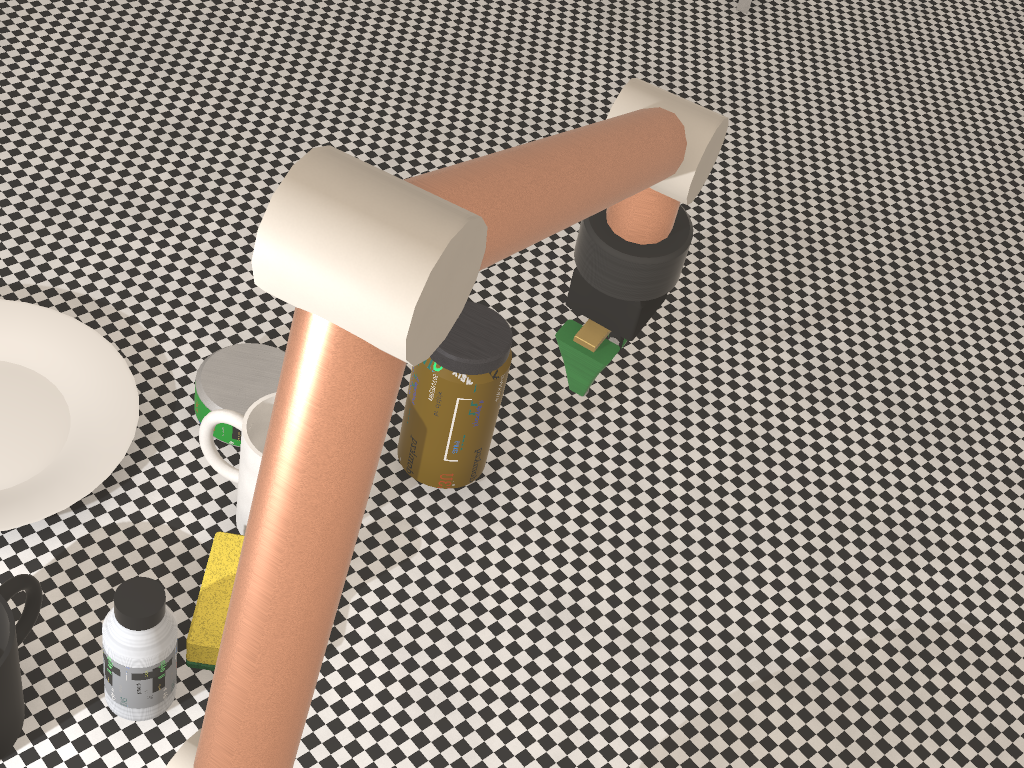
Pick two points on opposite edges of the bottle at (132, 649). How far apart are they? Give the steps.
Physical size ≈ 4.3 cm
Endpoints: (103, 649), (176, 649)
Apparent size = 176 - 103 = 73 px
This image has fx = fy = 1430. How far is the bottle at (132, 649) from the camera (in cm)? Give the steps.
Depth = focal length * physical size / apparent size = 1430 * 4.3 / 73 = 84.2 cm
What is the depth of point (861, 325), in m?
1.312
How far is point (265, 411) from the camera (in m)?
0.994
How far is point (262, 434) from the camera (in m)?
1.010
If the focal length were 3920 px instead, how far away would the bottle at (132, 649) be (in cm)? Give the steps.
Depth = focal length * physical size / apparent size = 3920 * 4.3 / 73 = 230.9 cm
